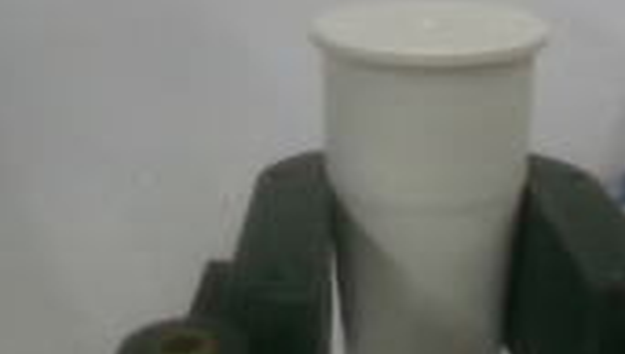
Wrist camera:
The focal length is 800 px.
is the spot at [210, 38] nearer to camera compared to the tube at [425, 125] No.
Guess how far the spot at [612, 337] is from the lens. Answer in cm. Approximately 6.6 cm.
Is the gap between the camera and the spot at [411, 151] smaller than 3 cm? No.
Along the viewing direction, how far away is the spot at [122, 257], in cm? Approximately 20.5 cm.
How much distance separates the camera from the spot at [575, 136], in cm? Approximately 21.0 cm.
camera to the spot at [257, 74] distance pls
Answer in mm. Approximately 229 mm.
